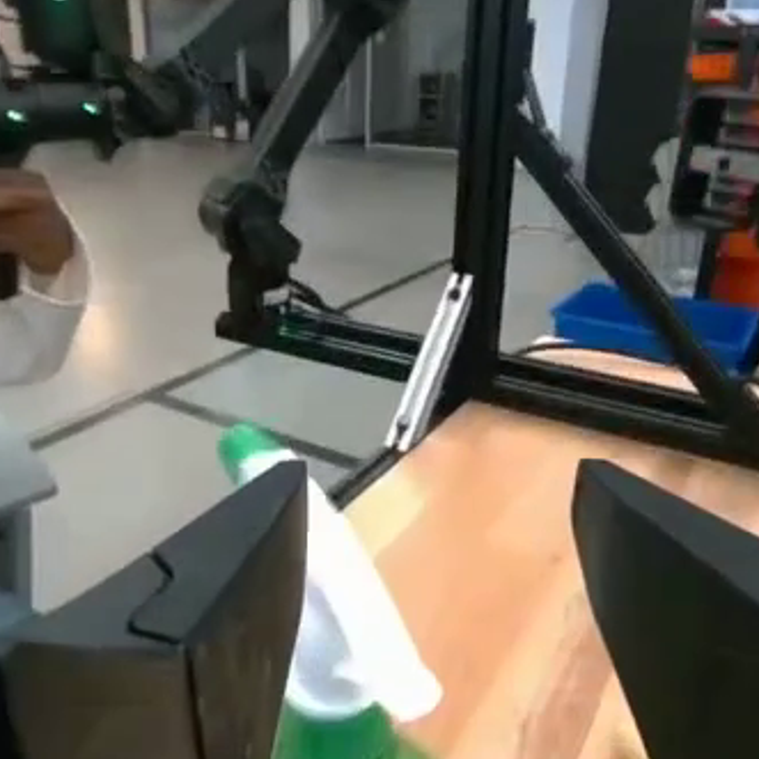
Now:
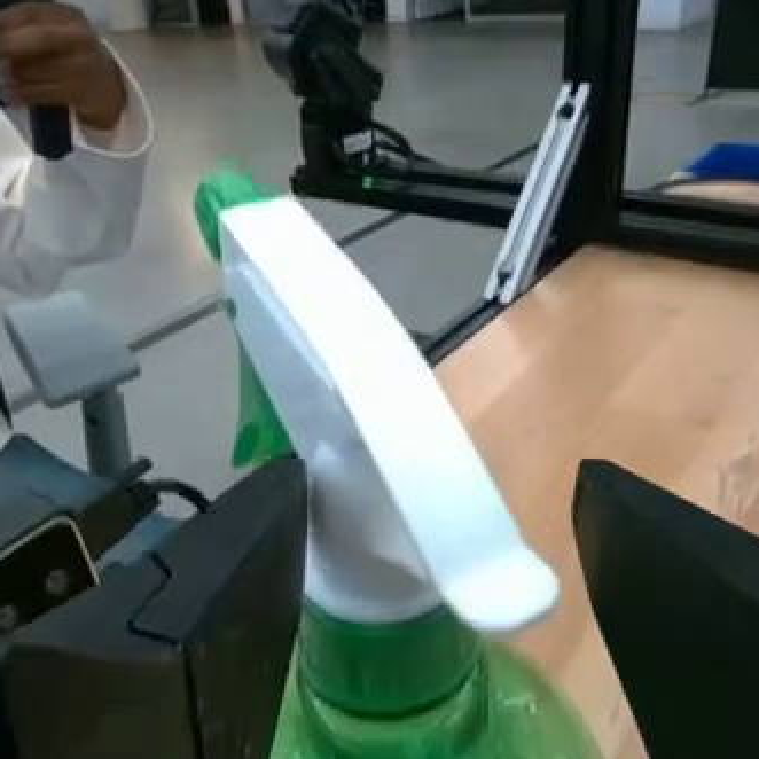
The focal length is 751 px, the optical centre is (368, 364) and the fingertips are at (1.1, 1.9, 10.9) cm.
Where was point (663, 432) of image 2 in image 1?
[526, 566]
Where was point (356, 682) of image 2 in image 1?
[317, 755]
